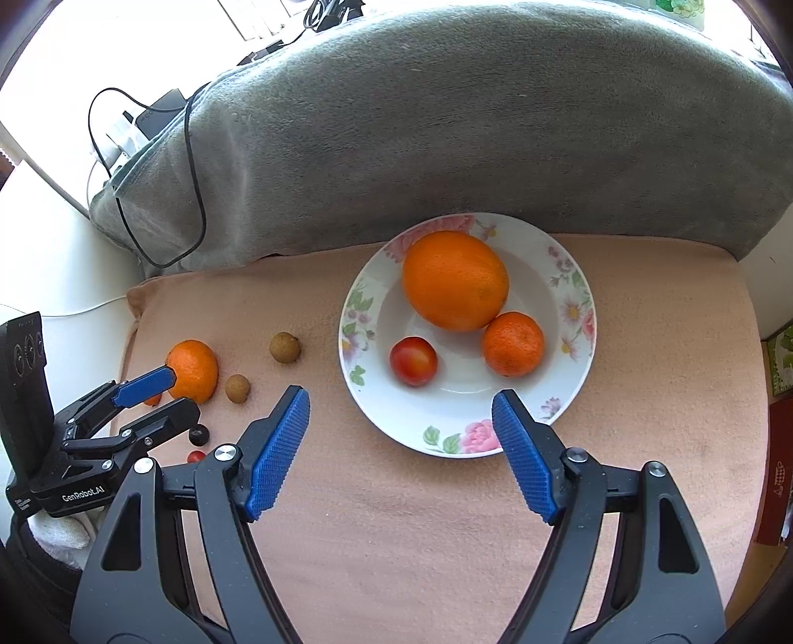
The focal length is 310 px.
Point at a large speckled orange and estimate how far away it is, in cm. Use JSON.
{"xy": [455, 283], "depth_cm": 17.5}
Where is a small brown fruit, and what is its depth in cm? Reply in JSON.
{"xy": [285, 347], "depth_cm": 24.4}
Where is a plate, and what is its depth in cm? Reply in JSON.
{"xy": [444, 416], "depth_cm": 18.5}
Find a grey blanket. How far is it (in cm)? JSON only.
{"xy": [565, 117], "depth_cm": 12.1}
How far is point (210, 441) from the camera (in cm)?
25.4
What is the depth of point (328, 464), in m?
0.21
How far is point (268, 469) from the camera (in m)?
0.07
